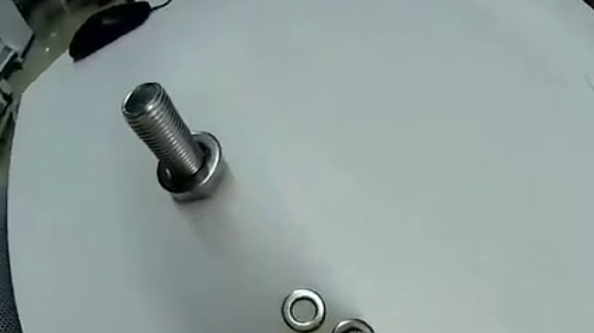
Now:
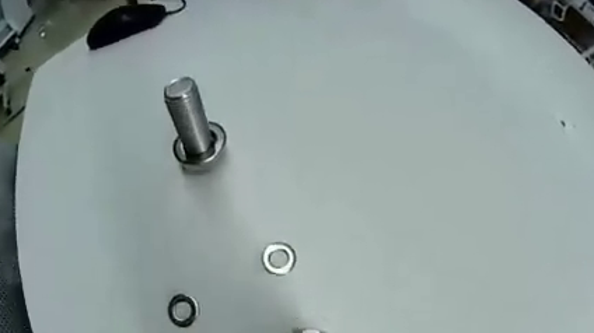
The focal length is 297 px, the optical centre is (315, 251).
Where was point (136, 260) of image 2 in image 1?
[132, 315]
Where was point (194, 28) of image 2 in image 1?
[183, 21]
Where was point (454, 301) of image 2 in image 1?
out of view
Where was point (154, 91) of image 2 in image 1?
hidden
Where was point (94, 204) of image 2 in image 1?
[82, 245]
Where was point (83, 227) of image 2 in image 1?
[73, 273]
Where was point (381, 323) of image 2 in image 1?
out of view
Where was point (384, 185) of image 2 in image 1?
[433, 196]
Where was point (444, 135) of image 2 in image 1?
[496, 123]
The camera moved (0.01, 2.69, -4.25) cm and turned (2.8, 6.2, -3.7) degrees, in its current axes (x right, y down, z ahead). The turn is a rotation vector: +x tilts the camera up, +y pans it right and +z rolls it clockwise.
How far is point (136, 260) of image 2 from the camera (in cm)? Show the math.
In image 1: (132, 315)
Lens distortion: too large to triangulate
Depth by eye ≈ 16.1 cm
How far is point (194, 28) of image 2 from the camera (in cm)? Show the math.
In image 1: (183, 21)
Lens distortion: too large to triangulate
Depth by eye ≈ 24.4 cm
